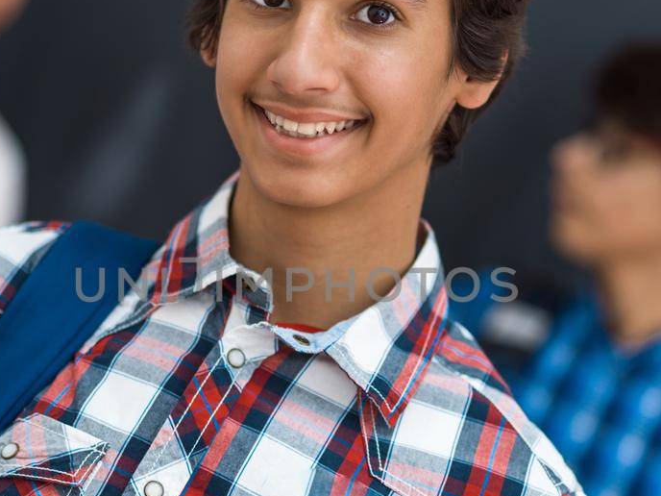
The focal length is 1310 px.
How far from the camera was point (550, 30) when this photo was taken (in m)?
2.53

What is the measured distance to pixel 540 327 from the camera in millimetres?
2374

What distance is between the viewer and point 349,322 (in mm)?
1090

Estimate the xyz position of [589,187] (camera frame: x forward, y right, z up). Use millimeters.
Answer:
(2275, 446, 103)

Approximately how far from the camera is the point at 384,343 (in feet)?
3.60

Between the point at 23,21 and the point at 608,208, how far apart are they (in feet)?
3.49

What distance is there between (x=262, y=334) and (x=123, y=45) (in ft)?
4.45

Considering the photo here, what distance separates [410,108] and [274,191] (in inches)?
5.1

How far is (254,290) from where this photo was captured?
1115 mm

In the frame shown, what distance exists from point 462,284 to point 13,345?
52.3 inches

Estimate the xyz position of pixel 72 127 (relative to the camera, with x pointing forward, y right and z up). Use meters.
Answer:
(2.33, -0.46, 0.21)

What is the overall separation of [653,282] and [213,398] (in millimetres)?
1406

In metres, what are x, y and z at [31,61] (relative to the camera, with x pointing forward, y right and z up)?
(2.30, -0.53, 0.33)

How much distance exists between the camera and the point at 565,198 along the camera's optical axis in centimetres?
232

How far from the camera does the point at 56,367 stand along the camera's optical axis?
109 centimetres

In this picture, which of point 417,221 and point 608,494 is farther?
point 608,494

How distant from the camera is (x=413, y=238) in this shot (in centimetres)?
119

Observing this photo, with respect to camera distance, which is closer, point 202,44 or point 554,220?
point 202,44

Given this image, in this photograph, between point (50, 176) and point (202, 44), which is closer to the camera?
point (202, 44)

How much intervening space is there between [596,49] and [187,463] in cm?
171

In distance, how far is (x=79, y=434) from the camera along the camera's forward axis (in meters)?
1.06
